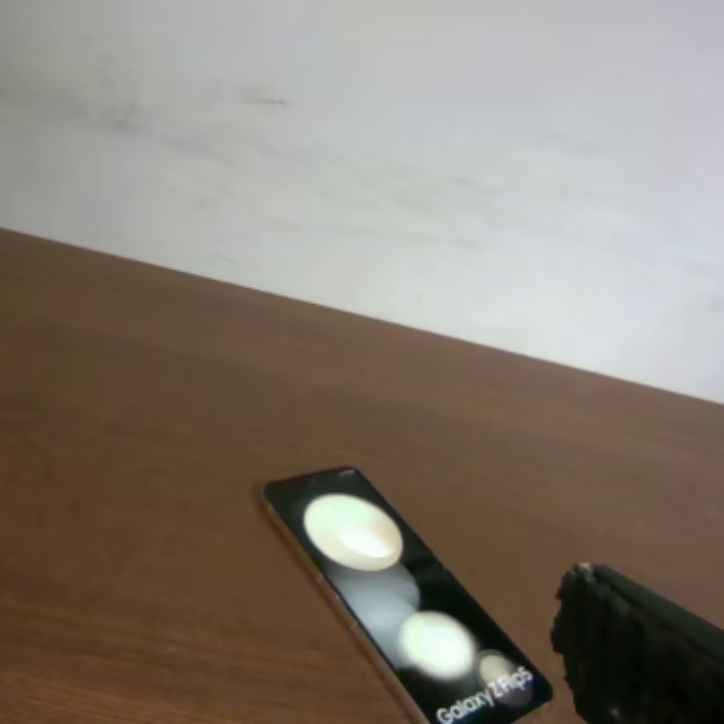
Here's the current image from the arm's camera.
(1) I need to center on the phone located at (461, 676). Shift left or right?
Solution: Right
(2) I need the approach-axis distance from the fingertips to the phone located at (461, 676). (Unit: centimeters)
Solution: Approximately 13.4 centimeters
